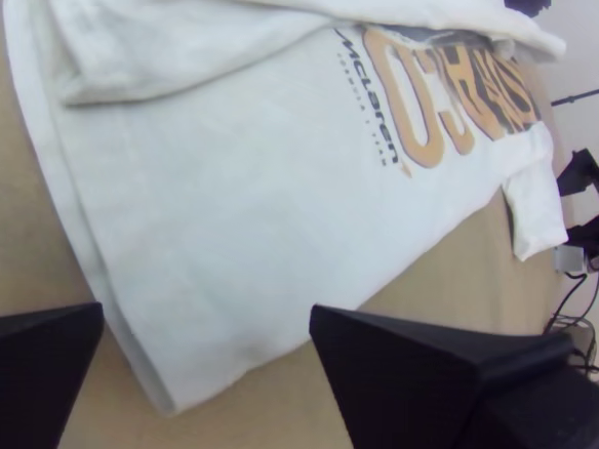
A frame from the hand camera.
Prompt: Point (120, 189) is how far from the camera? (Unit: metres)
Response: Maybe 0.121 metres.

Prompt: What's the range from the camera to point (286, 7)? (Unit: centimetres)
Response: Roughly 16.5 centimetres.

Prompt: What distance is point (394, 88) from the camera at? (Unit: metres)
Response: Somewhere near 0.228 metres.

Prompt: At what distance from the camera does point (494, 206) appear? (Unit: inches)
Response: Around 12.4 inches.

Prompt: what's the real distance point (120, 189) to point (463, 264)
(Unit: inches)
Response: Roughly 9.9 inches in a straight line.

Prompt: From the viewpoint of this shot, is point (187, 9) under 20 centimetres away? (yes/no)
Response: yes

